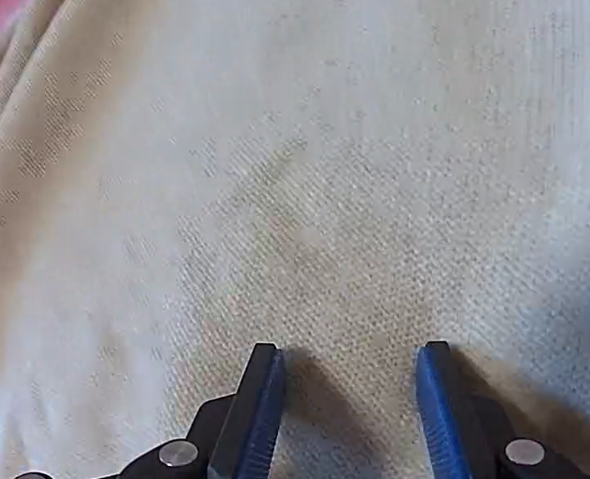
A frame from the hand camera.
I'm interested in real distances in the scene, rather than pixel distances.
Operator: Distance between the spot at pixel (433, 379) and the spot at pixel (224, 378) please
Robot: A straight line from the spot at pixel (433, 379) to the spot at pixel (224, 378) would be 6 centimeters long.
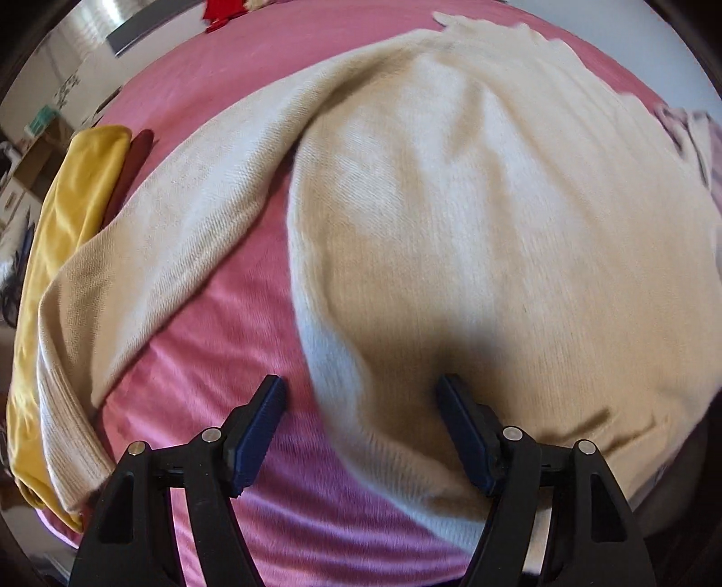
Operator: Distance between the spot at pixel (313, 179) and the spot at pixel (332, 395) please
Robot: A straight line from the spot at pixel (313, 179) to the spot at pixel (332, 395) would be 11 centimeters long.
